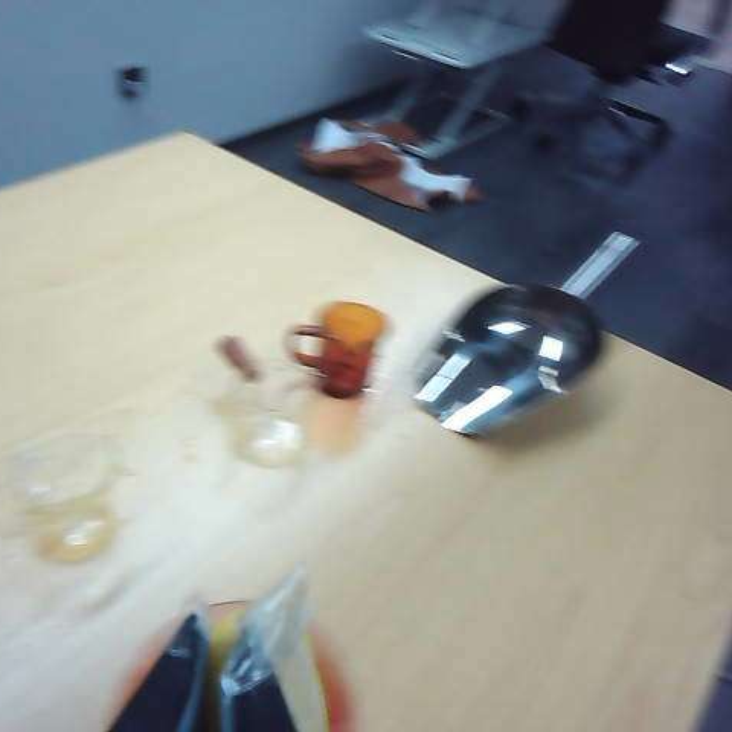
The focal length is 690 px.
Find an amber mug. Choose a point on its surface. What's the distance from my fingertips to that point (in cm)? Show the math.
Where the fingertips would meet: pixel (215, 645), depth ≈ 9.5 cm
Amber mug: pixel (353, 327), depth ≈ 56.2 cm
Forward = object depth - fingertip depth = 56.2 - 9.5 = 46.7 cm
Right of the fingertips ≈ 6.6 cm
Down from the fingertips ≈ -7.1 cm
Straight-line distance = √(forward² + right² + down²) = √(46.7² + 6.6² + (-7.1)²) = 47.7 cm
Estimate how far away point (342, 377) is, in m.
0.555
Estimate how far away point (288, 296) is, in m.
0.678
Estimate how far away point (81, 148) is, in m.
2.115
